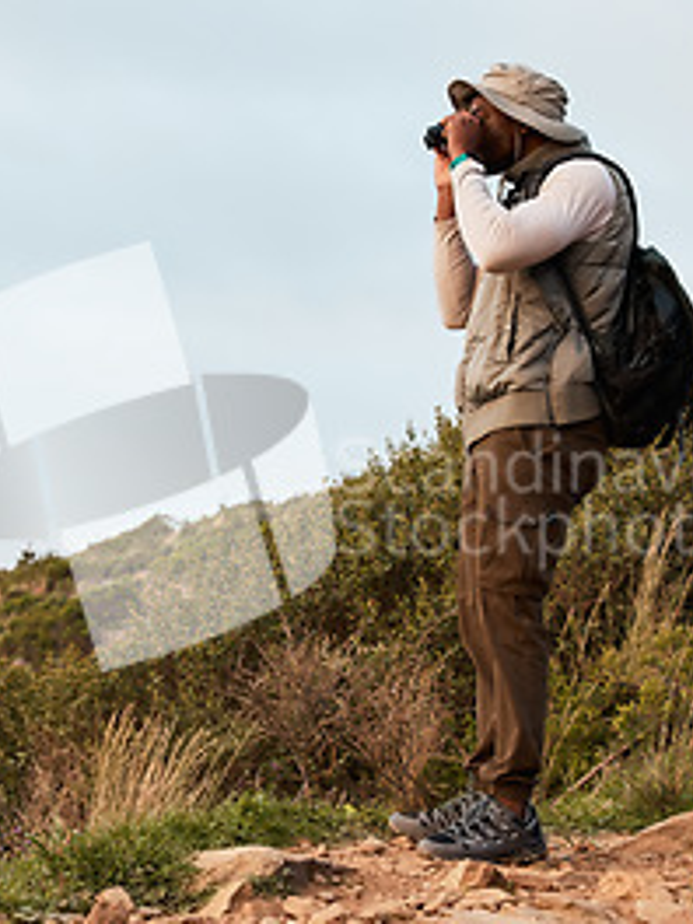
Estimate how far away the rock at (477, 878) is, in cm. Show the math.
Endpoints: (443, 882), (508, 880)
Actual size ≈ 18.3 cm
Size in pixels = sqrt((508 - 443)^2 + (882 - 880)^2) = 65 px
Focal length ≈ 1570 px
Depth = focal length * actual size / size in pixels = 1570 * 18.3 / 65 = 442.0 cm
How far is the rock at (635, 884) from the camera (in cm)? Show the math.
Endpoints: (596, 893), (674, 897)
Actual size ≈ 22.6 cm
Size in pixels = sqrt((674 - 596)^2 + (897 - 893)^2) = 78 px
Depth = focal length * actual size / size in pixels = 1570 * 22.6 / 78 = 454.9 cm
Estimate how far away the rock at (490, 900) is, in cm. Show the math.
Endpoints: (460, 899), (514, 899)
Actual size ≈ 14.4 cm
Size in pixels = 514 - 460 = 54 px
Depth = focal length * actual size / size in pixels = 1570 * 14.4 / 54 = 418.7 cm
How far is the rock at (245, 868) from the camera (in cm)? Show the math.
Endpoints: (194, 870), (286, 853)
Actual size ≈ 27.1 cm
Size in pixels = sqrt((286 - 194)^2 + (870 - 853)^2) = 94 px
Depth = focal length * actual size / size in pixels = 1570 * 27.1 / 94 = 452.6 cm
